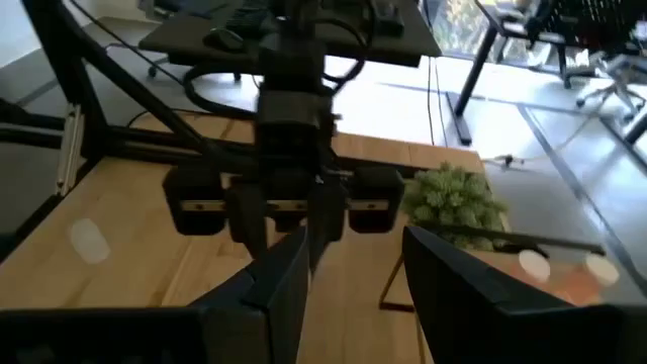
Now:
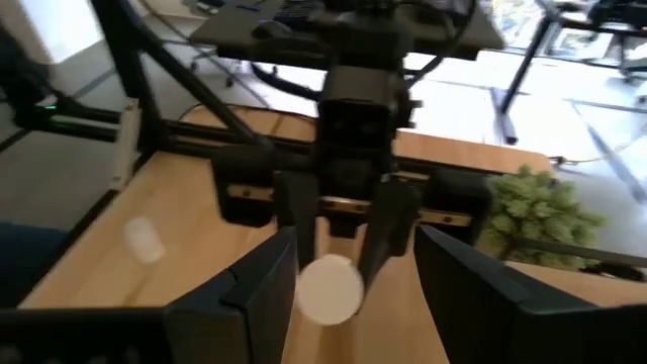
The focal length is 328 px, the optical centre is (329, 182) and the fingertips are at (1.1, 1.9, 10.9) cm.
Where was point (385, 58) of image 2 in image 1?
[307, 77]
